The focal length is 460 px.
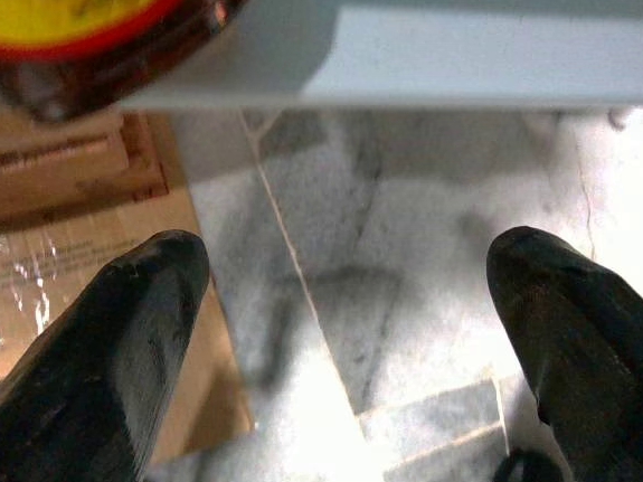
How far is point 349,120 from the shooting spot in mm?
492

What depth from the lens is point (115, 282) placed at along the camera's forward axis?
70 millimetres

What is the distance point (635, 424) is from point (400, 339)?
0.48 m

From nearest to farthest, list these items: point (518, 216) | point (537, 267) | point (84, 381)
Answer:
point (84, 381) < point (537, 267) < point (518, 216)

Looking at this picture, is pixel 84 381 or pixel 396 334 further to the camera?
pixel 396 334

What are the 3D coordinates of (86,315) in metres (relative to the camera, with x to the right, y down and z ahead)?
(-0.033, 0.011, 0.064)

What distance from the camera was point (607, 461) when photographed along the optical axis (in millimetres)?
65

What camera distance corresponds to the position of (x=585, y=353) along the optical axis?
0.220ft

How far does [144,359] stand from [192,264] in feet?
0.08

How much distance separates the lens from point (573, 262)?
7.7 centimetres

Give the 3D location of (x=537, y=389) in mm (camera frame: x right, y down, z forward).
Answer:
(39, 27, 82)

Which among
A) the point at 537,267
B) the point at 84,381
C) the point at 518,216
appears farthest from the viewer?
the point at 518,216

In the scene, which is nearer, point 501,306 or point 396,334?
point 501,306

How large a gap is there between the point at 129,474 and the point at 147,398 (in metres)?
0.01

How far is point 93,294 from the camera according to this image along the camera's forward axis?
68 mm

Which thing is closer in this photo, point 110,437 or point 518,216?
point 110,437

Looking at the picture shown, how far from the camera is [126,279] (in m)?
0.07

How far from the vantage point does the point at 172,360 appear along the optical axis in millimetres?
80

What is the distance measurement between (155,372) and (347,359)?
464mm

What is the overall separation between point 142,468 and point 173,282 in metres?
0.03

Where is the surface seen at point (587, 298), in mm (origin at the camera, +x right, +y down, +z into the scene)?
(40, 9, 68)

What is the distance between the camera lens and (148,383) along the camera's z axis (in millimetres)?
70

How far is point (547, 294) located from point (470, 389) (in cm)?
50.9
